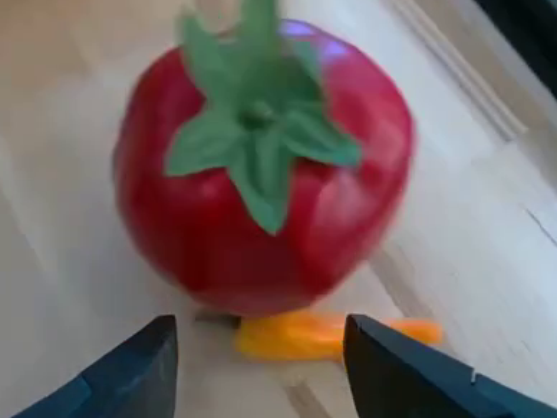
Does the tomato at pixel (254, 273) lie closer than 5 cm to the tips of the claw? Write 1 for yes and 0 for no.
1
